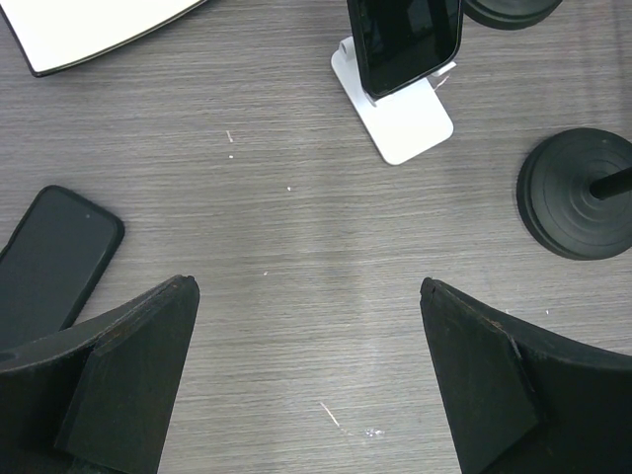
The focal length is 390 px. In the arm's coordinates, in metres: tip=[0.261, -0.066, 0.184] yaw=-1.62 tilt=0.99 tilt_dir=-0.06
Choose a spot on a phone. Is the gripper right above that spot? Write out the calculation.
Phone: pixel (405, 39)
Going straight down, the gripper lands at: (306, 284)
Error right in the image ≈ 0.061 m
Error up in the image ≈ 0.157 m
Image right, in the arm's axes = (cos(yaw), sin(yaw)) = (cos(-1.62), sin(-1.62)) = (-0.049, -0.999)
Image up, in the arm's axes = (-sin(yaw), cos(yaw)) = (0.999, -0.049)
Move = error right · image right + error up · image up = 0.061 · (-0.049, -0.999) + 0.157 · (0.999, -0.049) = (0.154, -0.069) m
New position = tip + move = (0.261, -0.066) + (0.154, -0.069) = (0.415, -0.135) m
Distance to move = √(0.154² + (-0.069)²) = 0.169 m
Lined up (within 0.02 m)? 0.169 ≥ 0.02, so no
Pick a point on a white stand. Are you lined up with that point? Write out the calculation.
White stand: pixel (407, 122)
Going straight down, the gripper lands at: (306, 284)
Error right in the image ≈ 0.082 m
Error up in the image ≈ 0.134 m
Image right, in the arm's axes = (cos(yaw), sin(yaw)) = (cos(-1.62), sin(-1.62)) = (-0.049, -0.999)
Image up, in the arm's axes = (-sin(yaw), cos(yaw)) = (0.999, -0.049)
Move = error right · image right + error up · image up = 0.082 · (-0.049, -0.999) + 0.134 · (0.999, -0.049) = (0.130, -0.088) m
New position = tip + move = (0.261, -0.066) + (0.130, -0.088) = (0.391, -0.154) m
Distance to move = √(0.130² + (-0.088)²) = 0.157 m
Lined up (within 0.02 m)? 0.157 ≥ 0.02, so no
